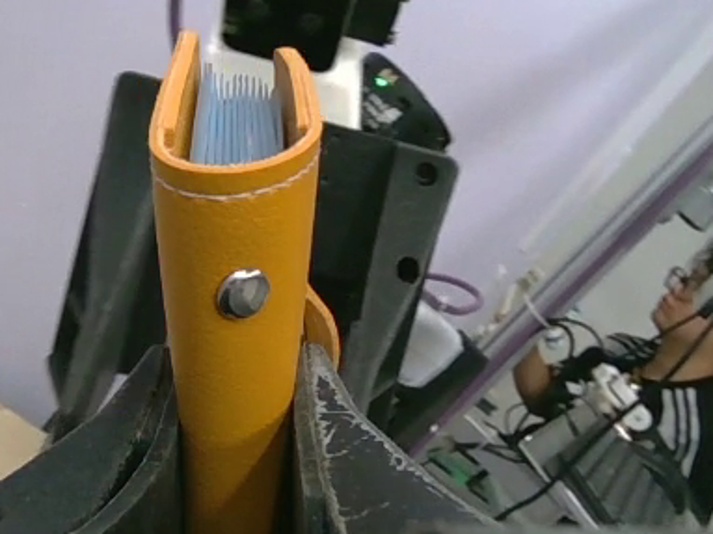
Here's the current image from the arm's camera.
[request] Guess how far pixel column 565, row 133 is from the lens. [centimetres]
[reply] 85.3 cm.
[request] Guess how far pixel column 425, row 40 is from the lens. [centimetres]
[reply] 78.7 cm.
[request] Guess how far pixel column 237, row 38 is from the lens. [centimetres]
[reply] 27.2 cm.
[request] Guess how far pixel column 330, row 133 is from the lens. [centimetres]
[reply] 26.3 cm.
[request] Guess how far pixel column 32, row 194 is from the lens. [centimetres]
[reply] 75.3 cm.
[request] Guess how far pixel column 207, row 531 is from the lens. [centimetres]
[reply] 11.7 cm.
